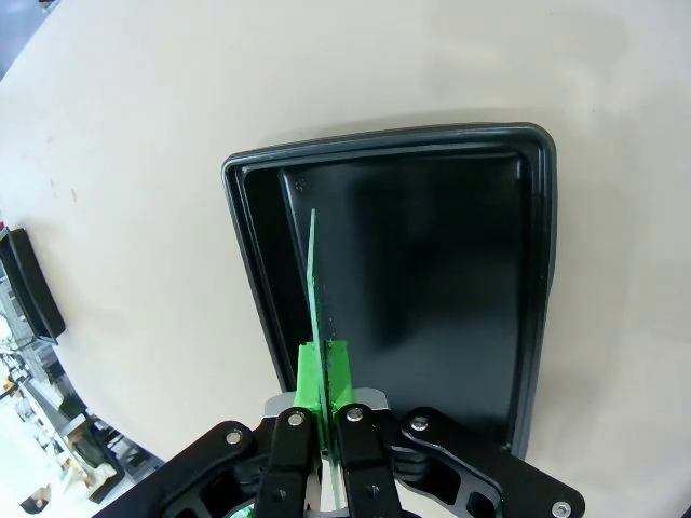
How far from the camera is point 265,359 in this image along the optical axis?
26.4 centimetres

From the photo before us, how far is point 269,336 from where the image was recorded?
200 millimetres

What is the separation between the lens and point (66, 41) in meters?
0.232

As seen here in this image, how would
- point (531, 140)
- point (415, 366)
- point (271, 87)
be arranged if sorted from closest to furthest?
1. point (531, 140)
2. point (271, 87)
3. point (415, 366)

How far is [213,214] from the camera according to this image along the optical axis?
0.228 m

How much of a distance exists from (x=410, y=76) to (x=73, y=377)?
0.732 m

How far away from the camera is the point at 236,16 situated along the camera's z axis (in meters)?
0.165

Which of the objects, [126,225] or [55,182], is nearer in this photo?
[126,225]

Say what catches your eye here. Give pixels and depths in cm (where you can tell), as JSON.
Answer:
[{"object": "BCB", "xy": [312, 283]}, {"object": "tray", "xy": [389, 141], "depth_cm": 13.4}]

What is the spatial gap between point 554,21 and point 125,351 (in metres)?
0.461

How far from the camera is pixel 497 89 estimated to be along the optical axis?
133 mm

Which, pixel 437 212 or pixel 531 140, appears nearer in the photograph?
pixel 531 140

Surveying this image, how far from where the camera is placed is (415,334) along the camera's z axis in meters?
0.196

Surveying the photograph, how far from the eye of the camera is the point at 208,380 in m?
0.315

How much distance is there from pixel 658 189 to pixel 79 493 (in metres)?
2.959

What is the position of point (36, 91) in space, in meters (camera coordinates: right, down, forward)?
(-0.321, -0.183, 0.281)

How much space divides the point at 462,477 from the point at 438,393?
0.123 m

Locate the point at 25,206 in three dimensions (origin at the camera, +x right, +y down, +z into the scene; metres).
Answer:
(-0.429, -0.083, 0.392)
